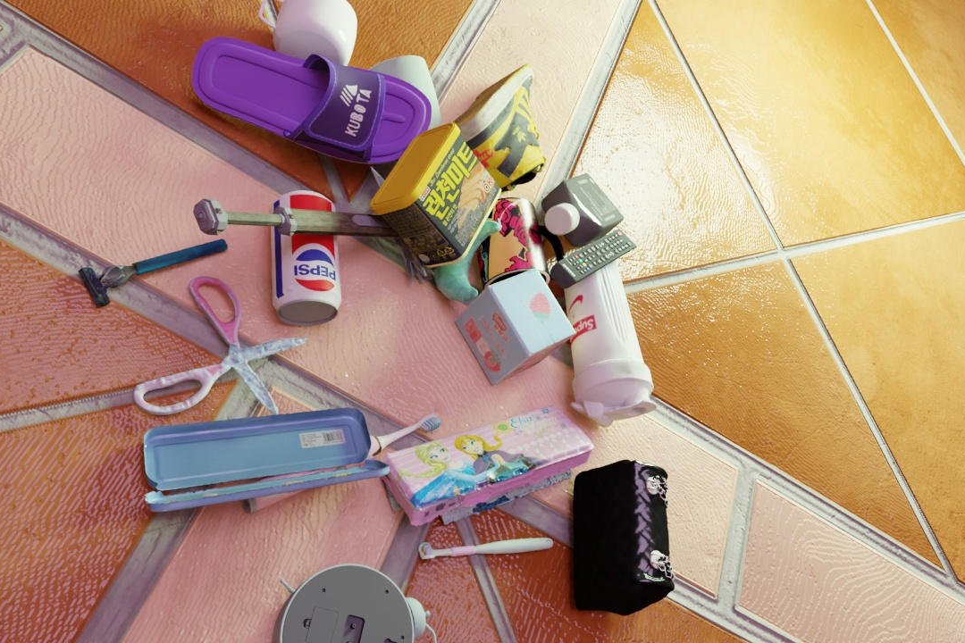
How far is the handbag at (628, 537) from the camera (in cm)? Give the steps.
Opposite edges: (620, 460), (623, 615)
Physical size across the view ≈ 16.8 cm
Size in pixels = √((623 - 620)² + (615 - 460)²) = 155 px
Focal length ≈ 820 px
Distance = focal length · physical size / size in pixels = 820 · 16.8 / 155 = 88.9 cm
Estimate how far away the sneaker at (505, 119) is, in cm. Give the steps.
Opposite edges: (487, 87), (542, 170)
Physical size across the view ≈ 13.2 cm
Size in pixels = √((542 - 487)² + (170 - 87)²) = 100 px
Distance = focal length · physical size / size in pixels = 820 · 13.2 / 100 = 108.2 cm
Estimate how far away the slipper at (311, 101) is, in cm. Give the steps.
Opposite edges: (193, 62), (429, 128)
Physical size across the view ≈ 27.4 cm
Size in pixels = √((429 - 193)² + (128 - 62)²) = 245 px
Distance = focal length · physical size / size in pixels = 820 · 27.4 / 245 = 91.7 cm
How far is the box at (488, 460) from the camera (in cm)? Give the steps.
Opposite edges: (392, 495), (589, 437)
Physical size across the view ≈ 22.2 cm
Size in pixels = √((589 - 392)² + (495 - 437)²) = 205 px
Distance = focal length · physical size / size in pixels = 820 · 22.2 / 205 = 88.8 cm
